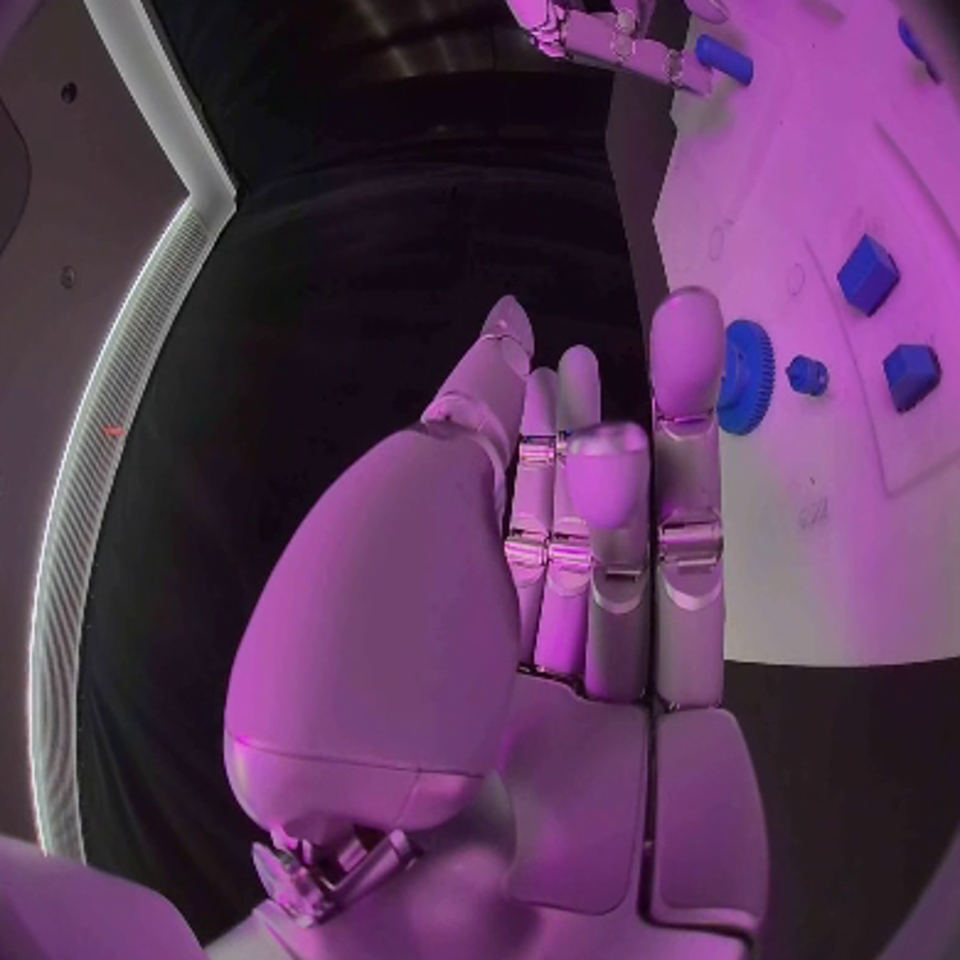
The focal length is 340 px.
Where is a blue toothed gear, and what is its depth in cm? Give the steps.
Pixel: (749, 370)
Edges: (740, 435), (755, 322)
Apparent span = √((755 − 740)² + (435 − 322)²) = 114 px
Actual span ≈ 5.7 cm
Depth = focal length × actual span / apparent span = 340 × 5.7 / 114 = 17.0 cm
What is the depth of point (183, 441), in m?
0.903
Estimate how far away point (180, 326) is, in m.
1.140
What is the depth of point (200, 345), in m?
1.045
